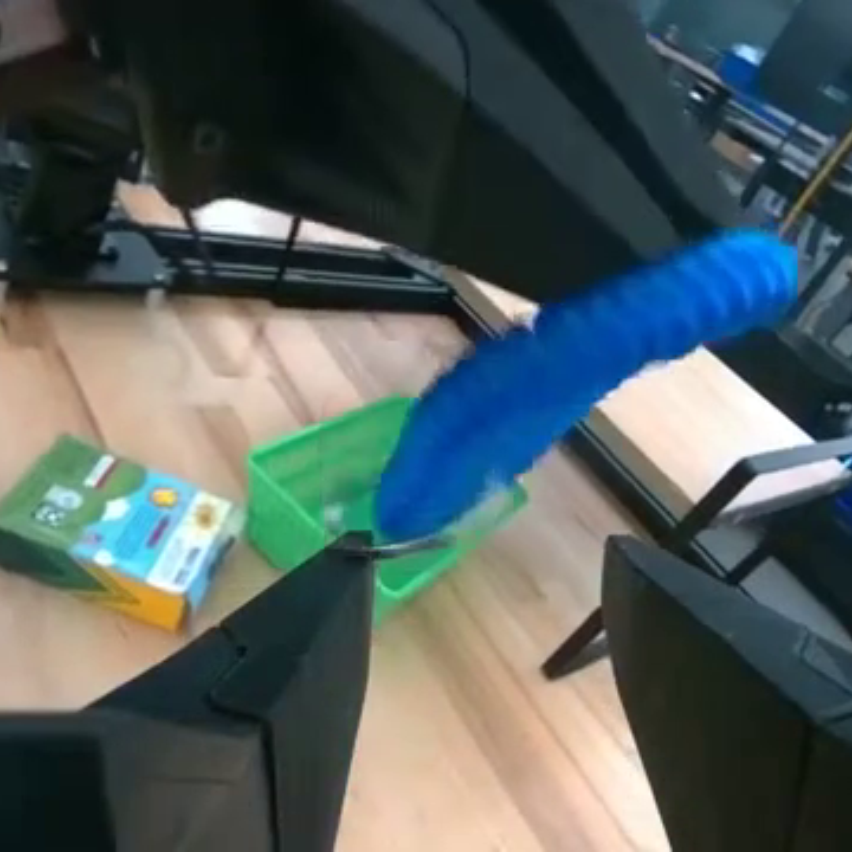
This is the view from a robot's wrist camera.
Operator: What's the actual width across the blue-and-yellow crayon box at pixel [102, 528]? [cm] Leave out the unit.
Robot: 10.0
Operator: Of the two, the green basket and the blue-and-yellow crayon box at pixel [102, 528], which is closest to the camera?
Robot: blue-and-yellow crayon box
